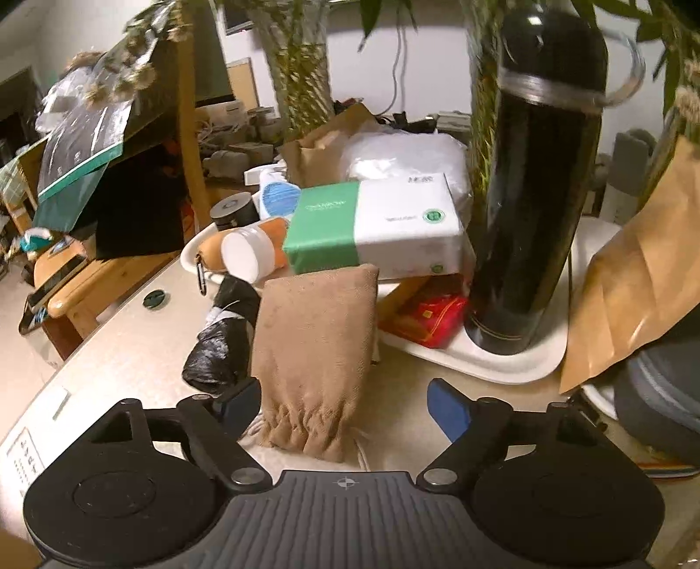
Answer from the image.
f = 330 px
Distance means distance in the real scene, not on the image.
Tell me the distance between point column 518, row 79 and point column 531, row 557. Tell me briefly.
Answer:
It's about 18.0 cm.
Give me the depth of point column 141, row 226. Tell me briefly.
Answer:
Roughly 51.1 cm.
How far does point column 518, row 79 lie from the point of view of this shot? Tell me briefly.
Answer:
11.7 cm from the camera.
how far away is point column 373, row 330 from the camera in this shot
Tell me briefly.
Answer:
It's 20.6 cm away.
